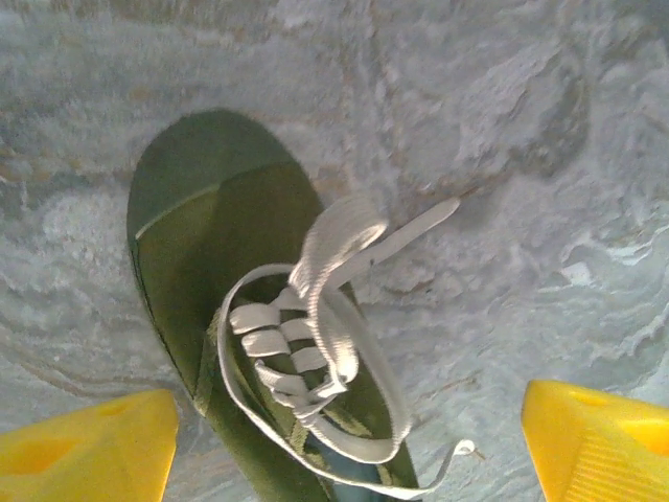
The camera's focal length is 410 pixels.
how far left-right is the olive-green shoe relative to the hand left by 4.3 centimeters
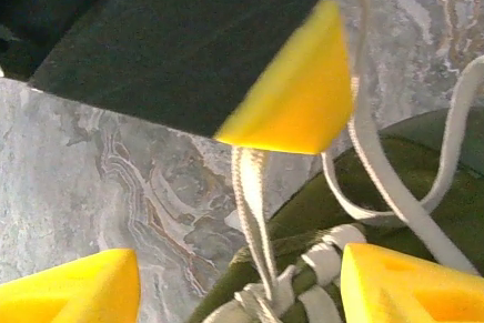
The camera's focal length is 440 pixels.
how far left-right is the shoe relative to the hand right by 0.8 centimeters
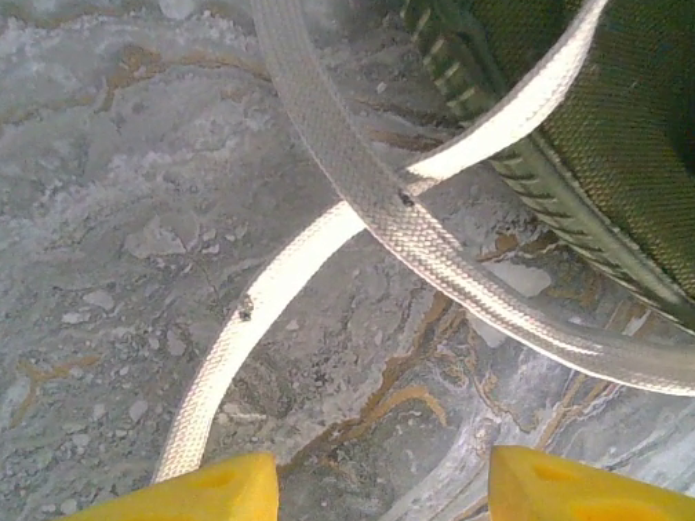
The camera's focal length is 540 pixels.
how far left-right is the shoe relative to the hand right by 4.8 centimeters
